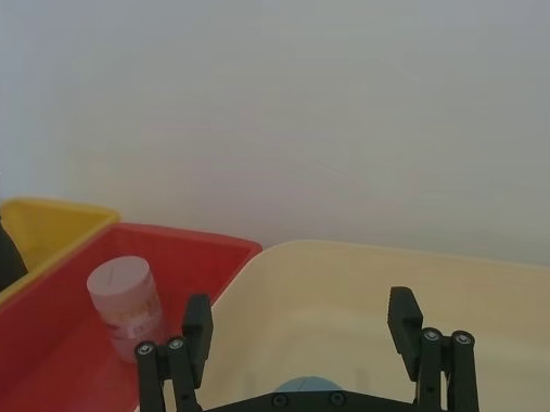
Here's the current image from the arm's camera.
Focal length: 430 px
1. Can you tell how far the point at (461,79) is from the camera?
Approximately 30 centimetres.
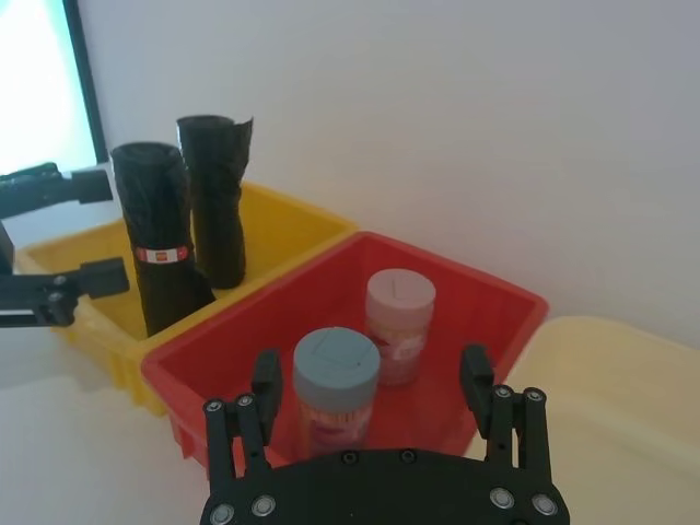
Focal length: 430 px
2. Can you tell how far the point at (129,100) is from the camera?
Approximately 63 centimetres.
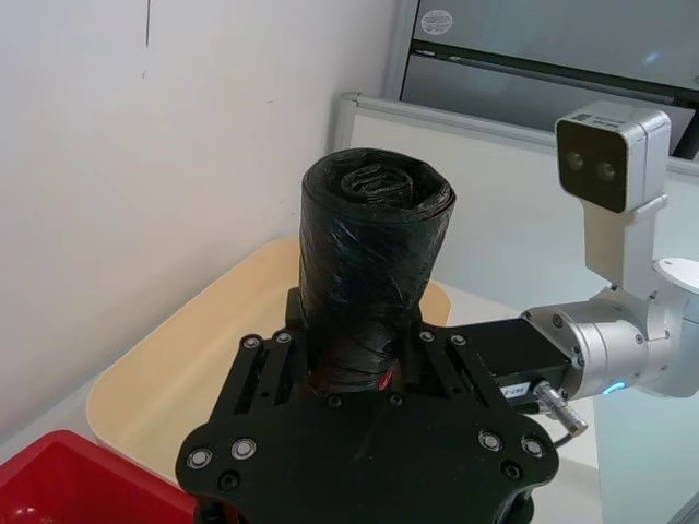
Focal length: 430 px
3. Can you tell how far the point at (215,162) is from the camera?
Approximately 48 centimetres.
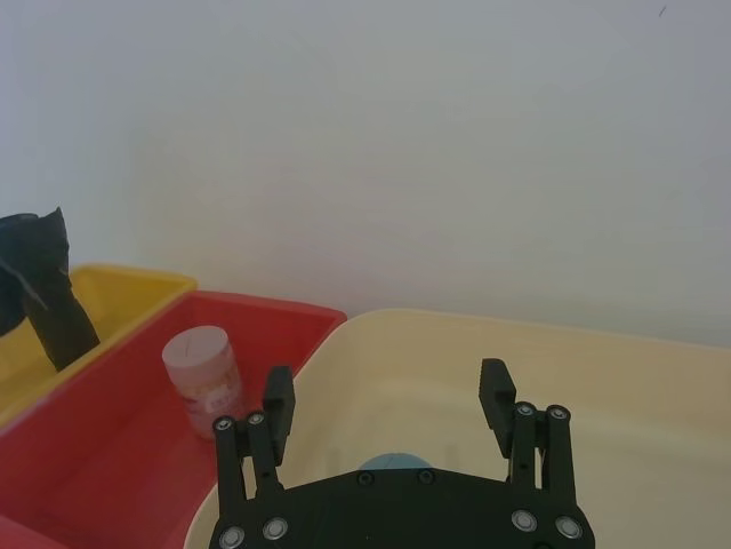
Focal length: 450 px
4. Can you tell how far the point at (404,391) is from the camera?
Approximately 35 centimetres.
